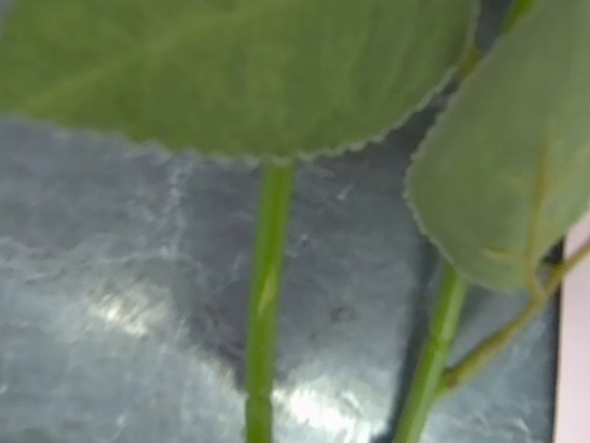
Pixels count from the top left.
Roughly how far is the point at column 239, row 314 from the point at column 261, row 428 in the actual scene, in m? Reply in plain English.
It's about 0.022 meters.
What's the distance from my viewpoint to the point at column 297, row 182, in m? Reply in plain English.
That's 0.096 meters.
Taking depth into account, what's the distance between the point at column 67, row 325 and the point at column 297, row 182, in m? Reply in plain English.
Close to 0.058 meters.
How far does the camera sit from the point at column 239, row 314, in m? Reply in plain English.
About 0.105 meters from the camera.
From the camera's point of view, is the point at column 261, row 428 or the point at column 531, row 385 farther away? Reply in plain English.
The point at column 531, row 385 lies farther out.
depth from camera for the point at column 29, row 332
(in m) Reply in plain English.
It's roughly 0.104 meters from the lens.
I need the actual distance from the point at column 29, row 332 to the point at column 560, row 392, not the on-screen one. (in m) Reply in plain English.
0.116 meters or so.
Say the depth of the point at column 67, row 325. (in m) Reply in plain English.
I'd say 0.104 meters.
